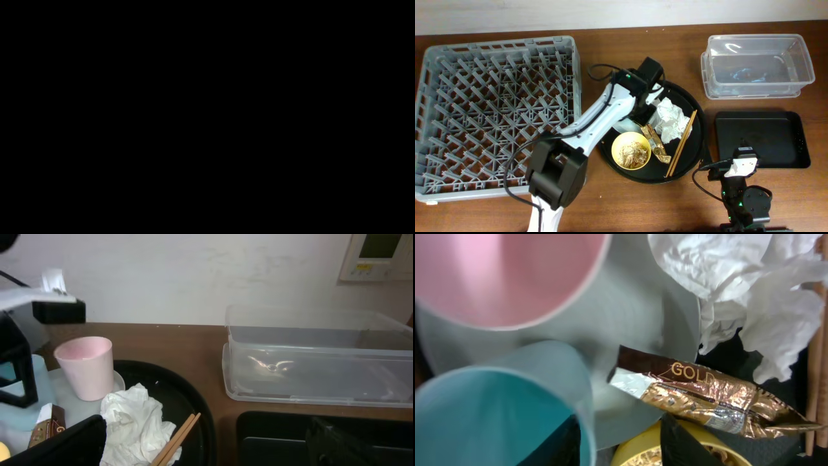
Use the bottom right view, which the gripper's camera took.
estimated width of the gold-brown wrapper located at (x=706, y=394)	4.0 centimeters
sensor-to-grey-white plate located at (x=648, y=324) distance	15.8 centimeters
